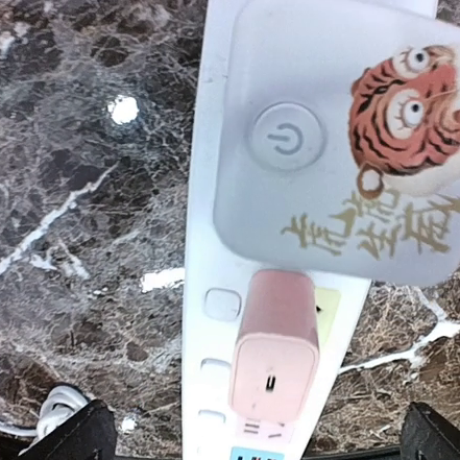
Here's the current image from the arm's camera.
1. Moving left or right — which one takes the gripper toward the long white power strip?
Left
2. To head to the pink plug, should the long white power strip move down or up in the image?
Up
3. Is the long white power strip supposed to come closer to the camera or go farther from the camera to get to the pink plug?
Closer
